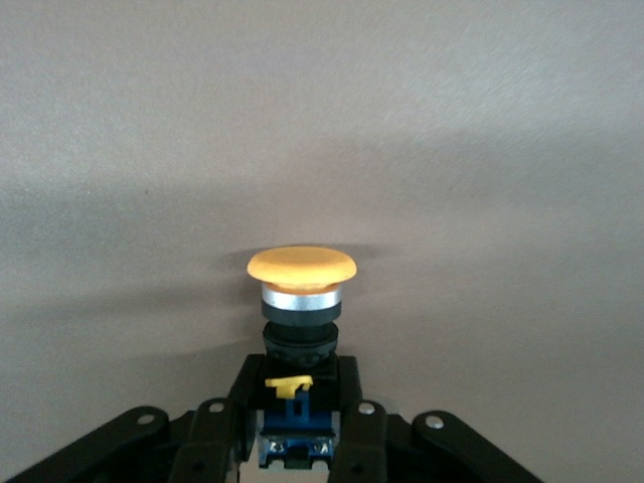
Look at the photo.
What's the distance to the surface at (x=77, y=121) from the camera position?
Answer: 14.4 cm
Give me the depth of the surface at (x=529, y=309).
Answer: 17.5 cm
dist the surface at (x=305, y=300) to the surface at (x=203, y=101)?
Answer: 8.4 cm
